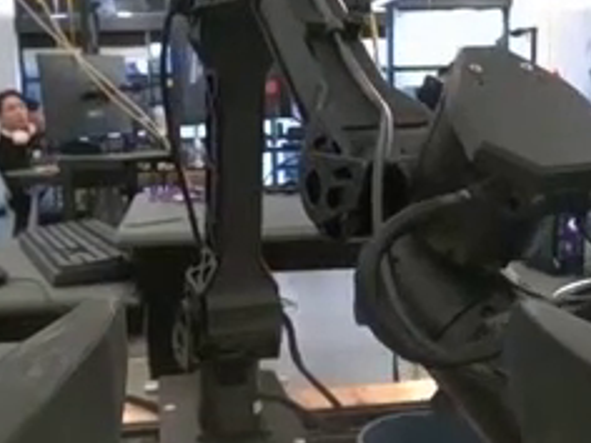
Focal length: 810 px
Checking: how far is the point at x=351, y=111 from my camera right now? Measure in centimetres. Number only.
41.7

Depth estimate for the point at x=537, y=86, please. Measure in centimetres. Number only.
32.6

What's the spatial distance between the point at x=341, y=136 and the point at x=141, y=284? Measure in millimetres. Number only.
720

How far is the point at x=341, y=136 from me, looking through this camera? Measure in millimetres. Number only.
399

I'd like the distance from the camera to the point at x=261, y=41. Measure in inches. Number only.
23.3

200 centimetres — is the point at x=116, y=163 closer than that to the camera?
No

